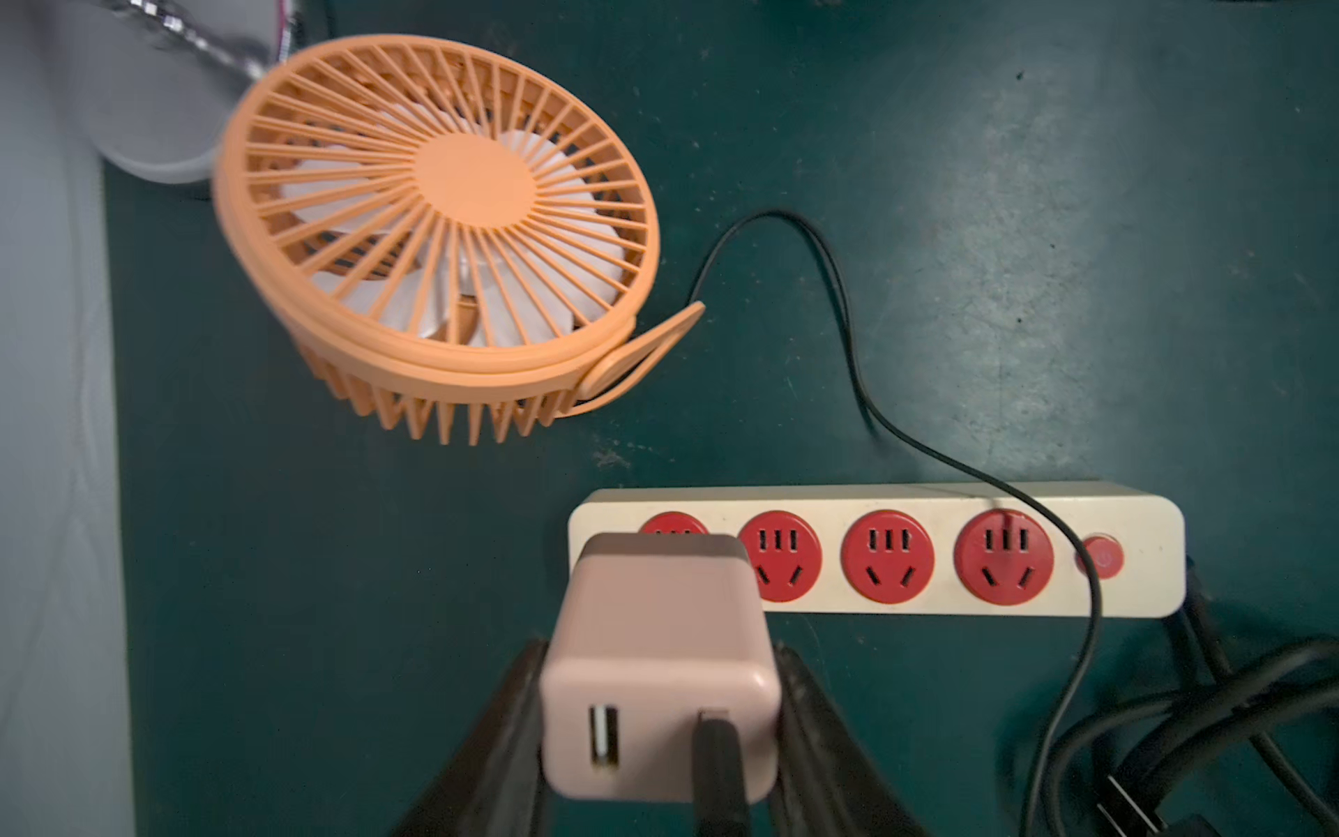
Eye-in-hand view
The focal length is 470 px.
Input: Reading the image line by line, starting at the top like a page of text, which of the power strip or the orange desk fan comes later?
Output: the power strip
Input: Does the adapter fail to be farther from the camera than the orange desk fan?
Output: yes
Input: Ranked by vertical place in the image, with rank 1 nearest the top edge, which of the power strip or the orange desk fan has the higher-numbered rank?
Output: the power strip
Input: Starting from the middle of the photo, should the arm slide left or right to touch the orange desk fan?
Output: left
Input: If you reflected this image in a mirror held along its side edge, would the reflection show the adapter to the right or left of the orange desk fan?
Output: left
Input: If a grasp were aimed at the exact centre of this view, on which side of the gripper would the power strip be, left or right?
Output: right
